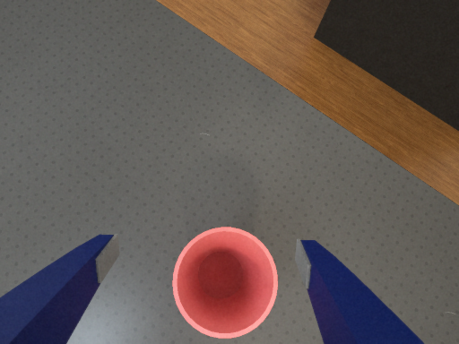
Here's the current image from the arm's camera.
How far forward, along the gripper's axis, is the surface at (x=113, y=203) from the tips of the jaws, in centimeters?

About 16.9 centimeters.

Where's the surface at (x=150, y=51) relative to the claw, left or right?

Left.

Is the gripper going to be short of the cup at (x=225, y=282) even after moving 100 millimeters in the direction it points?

Yes.

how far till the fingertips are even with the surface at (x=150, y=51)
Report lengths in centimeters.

About 27.3 centimeters.

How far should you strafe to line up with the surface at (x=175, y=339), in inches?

Left by 1.6 inches.

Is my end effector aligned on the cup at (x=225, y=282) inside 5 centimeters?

No.

